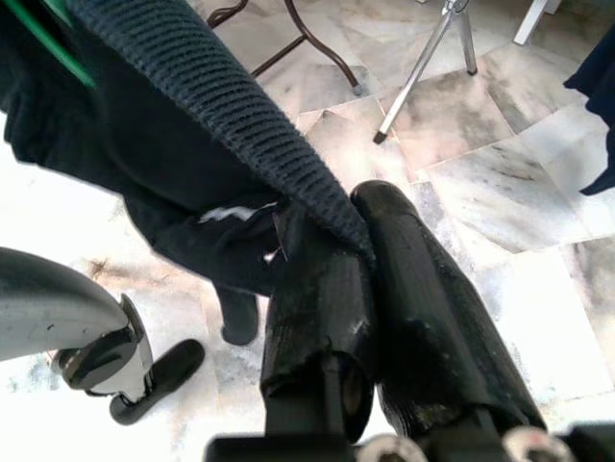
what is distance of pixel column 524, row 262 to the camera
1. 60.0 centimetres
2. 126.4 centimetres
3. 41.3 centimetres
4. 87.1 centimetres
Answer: 4.
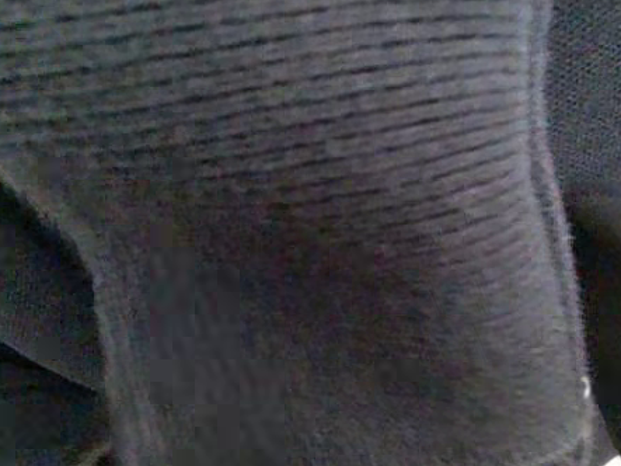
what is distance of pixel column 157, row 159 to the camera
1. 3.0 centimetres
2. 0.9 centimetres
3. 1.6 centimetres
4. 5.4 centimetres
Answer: 4.
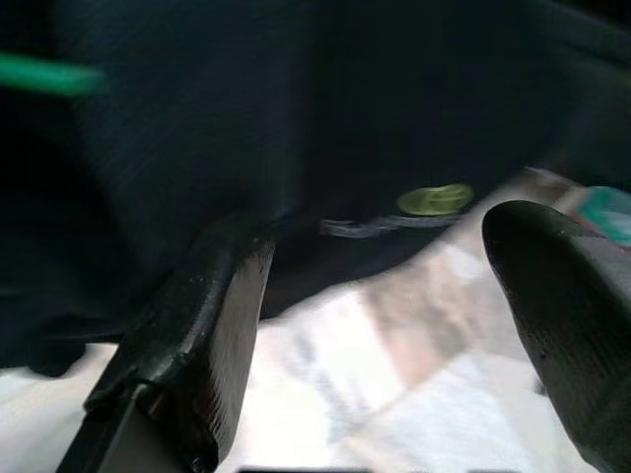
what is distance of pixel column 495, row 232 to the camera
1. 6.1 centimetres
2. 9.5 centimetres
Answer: 2.
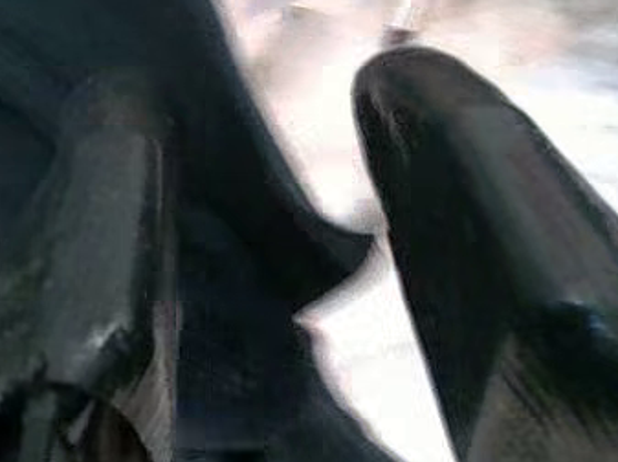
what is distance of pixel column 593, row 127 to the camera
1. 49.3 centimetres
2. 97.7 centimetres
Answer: 2.
